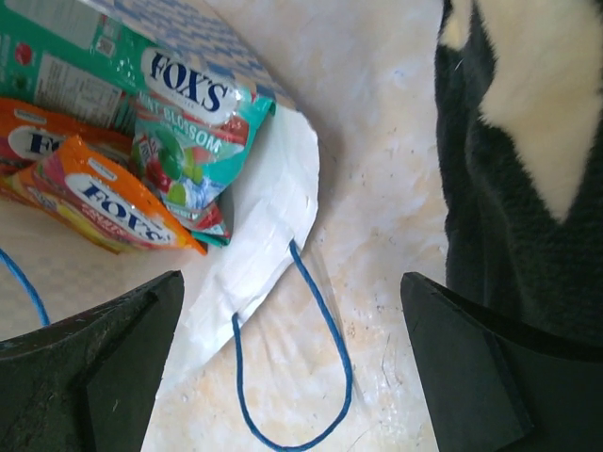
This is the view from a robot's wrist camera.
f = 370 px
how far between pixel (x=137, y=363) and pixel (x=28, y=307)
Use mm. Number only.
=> 278
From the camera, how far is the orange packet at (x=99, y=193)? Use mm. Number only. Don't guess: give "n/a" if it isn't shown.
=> 291
